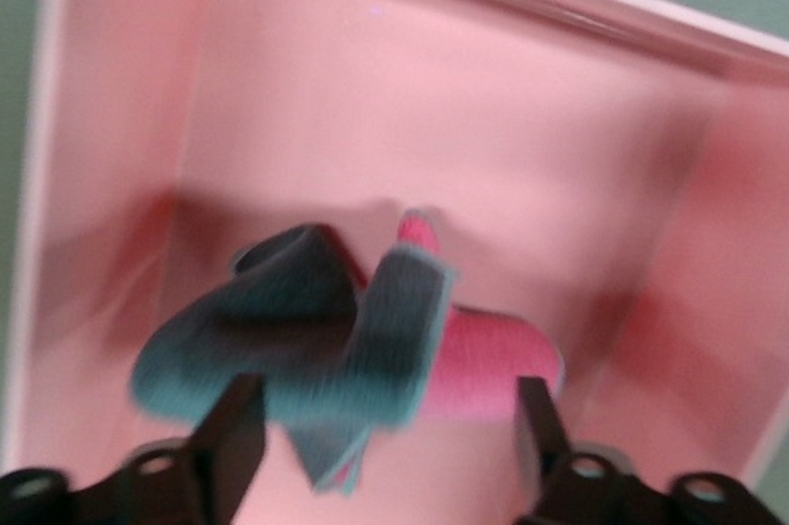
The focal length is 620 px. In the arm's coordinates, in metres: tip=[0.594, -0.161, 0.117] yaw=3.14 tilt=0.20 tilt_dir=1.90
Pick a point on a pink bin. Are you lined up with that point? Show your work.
Pink bin: pixel (673, 185)
Going straight down, the gripper lands at: (393, 336)
Error right in the picture ≈ 0.131 m
Error up in the picture ≈ 0.018 m
Picture right, in the arm's axes = (cos(yaw), sin(yaw)) = (cos(3.14), sin(3.14)) = (-1.000, 0.002)
Picture up, in the arm's axes = (-sin(yaw), cos(yaw)) = (-0.002, -1.000)
Move = error right * picture right + error up * picture up = 0.131 * (-1.000, 0.002) + 0.018 * (-0.002, -1.000) = (-0.131, -0.018) m
Target = tip + move = (0.594, -0.161) + (-0.131, -0.018) = (0.463, -0.179) m
Distance to move = sqrt((-0.131)^2 + (-0.018)^2) = 0.132 m
Lined up (within 0.02 m)? 0.132 >= 0.02, so no
